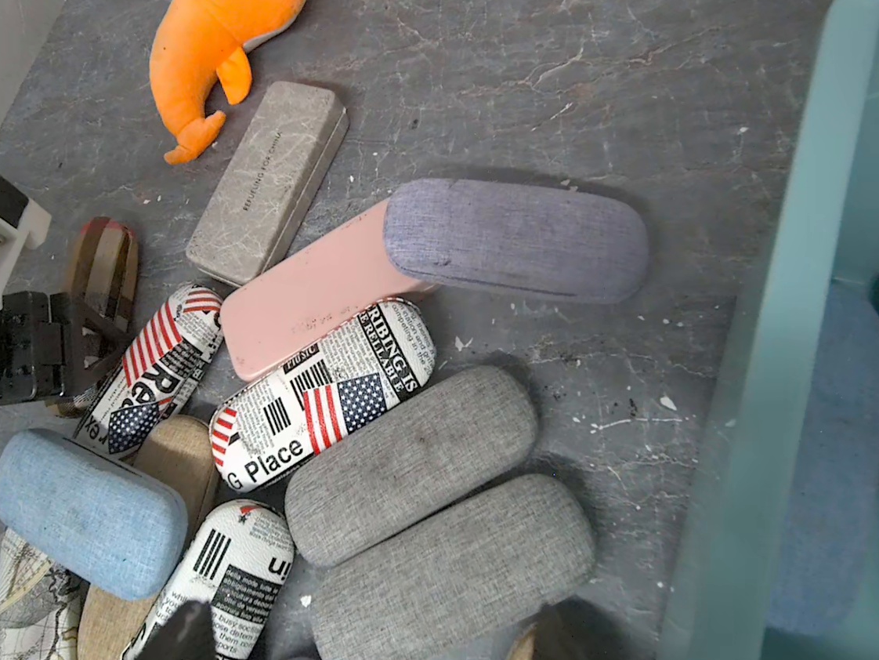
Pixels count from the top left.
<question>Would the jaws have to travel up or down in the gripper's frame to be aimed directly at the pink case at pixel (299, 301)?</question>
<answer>down</answer>
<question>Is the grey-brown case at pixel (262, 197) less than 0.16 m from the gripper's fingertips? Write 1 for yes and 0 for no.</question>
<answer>0</answer>
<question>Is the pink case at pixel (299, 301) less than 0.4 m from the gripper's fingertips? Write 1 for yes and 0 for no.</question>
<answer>1</answer>
